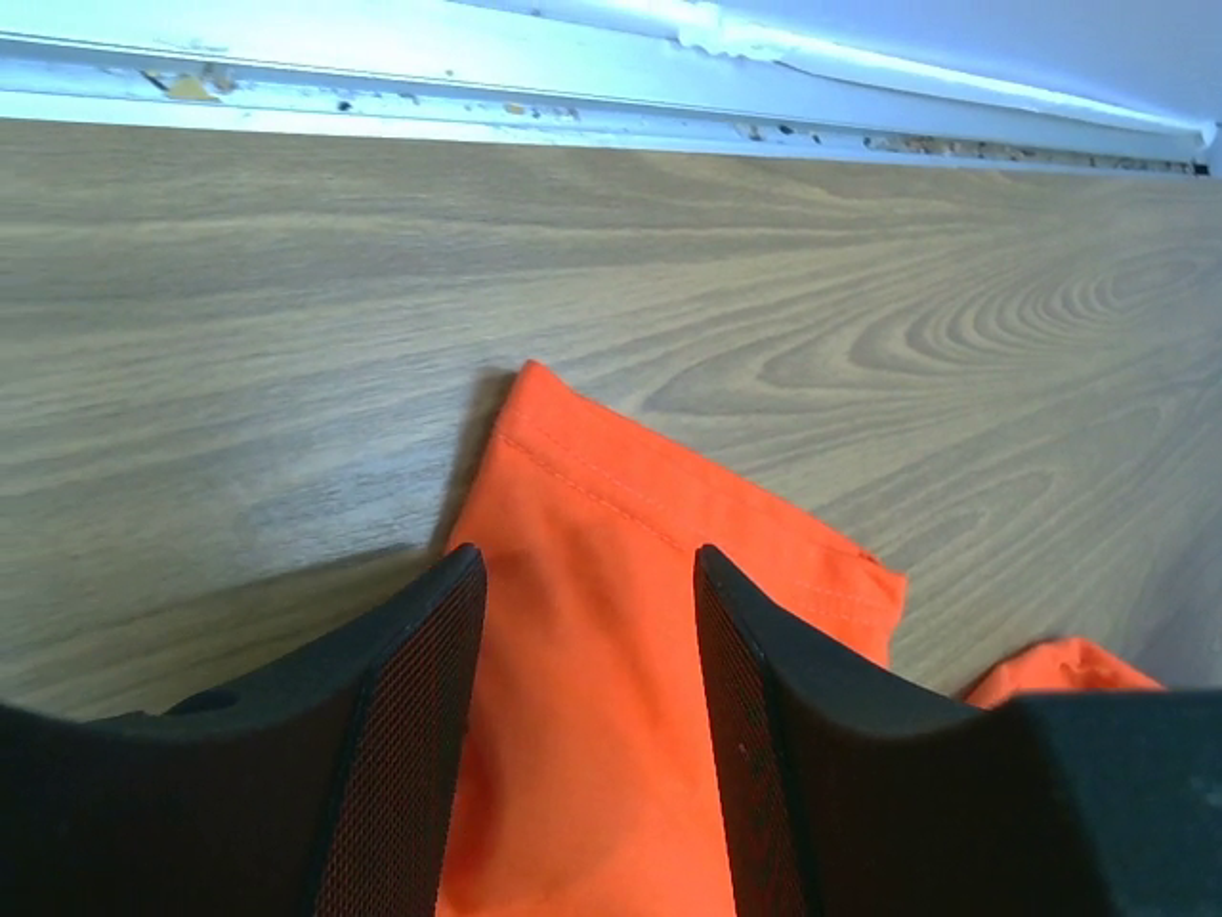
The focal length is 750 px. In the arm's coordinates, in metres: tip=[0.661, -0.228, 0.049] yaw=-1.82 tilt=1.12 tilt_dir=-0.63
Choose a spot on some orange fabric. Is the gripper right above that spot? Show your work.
Orange fabric: at (1072, 663)
Where the gripper would land: (530, 550)
Offset right in the picture ≈ 0.282 m
Offset up in the picture ≈ -0.055 m
Picture right, in the arm's axes = (cos(yaw), sin(yaw)) = (cos(-1.82), sin(-1.82)) = (-0.247, -0.969)
Picture up, in the arm's axes = (-sin(yaw), cos(yaw)) = (0.969, -0.247)
Move = offset right · picture right + offset up · picture up = 0.282 · (-0.247, -0.969) + (-0.055) · (0.969, -0.247) = (-0.123, -0.260) m
New position = tip + move = (0.661, -0.228) + (-0.123, -0.260) = (0.538, -0.488) m
Distance to move = √((-0.123)² + (-0.260)²) = 0.288 m
Lined up (within 0.02 m)? 0.288 ≥ 0.02, so no
